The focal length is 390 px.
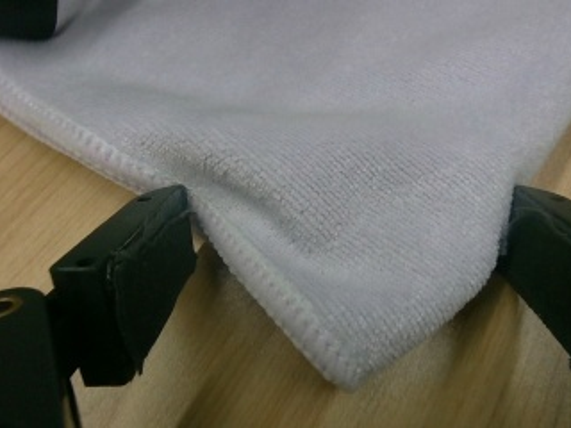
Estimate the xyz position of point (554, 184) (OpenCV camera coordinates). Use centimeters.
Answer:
(7.2, -0.8, 9.8)

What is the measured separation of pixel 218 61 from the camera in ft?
0.404

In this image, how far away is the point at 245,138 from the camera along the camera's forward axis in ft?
0.323

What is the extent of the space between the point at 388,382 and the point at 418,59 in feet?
0.300

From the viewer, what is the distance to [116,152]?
0.333 feet

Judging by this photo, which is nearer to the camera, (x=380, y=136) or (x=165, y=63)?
(x=380, y=136)

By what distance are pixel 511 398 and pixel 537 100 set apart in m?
0.078

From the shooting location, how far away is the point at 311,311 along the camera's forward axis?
7.9 cm

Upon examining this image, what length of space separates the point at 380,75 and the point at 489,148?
0.039 metres

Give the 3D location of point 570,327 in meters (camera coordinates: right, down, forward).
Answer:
(0.053, 0.021, 0.068)

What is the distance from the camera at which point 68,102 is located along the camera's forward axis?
110 mm

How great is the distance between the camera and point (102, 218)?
104 mm

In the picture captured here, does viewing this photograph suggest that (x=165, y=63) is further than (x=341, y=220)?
Yes

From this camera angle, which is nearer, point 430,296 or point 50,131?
point 430,296

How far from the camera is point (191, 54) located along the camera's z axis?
12.5 centimetres

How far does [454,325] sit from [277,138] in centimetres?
6.4

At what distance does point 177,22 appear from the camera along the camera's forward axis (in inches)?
5.17

